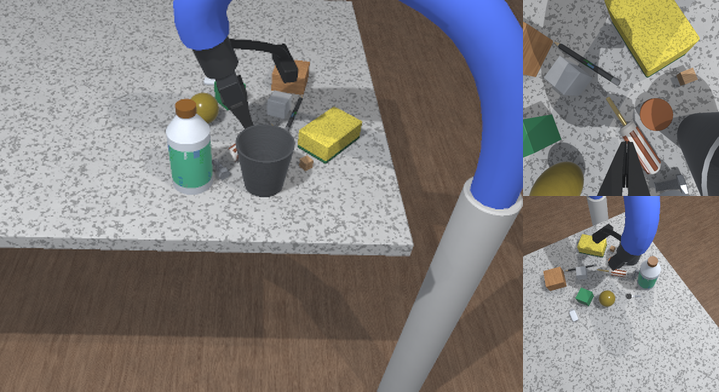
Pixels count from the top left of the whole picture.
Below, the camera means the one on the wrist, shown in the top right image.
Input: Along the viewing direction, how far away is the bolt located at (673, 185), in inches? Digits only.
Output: 5.0
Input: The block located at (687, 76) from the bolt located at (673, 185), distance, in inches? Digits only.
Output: 5.5
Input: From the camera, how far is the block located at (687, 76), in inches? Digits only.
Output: 4.8
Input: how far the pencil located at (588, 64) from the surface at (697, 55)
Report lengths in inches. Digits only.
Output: 6.1
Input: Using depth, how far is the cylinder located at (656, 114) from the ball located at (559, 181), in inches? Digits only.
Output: 5.3
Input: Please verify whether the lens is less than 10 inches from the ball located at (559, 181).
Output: yep
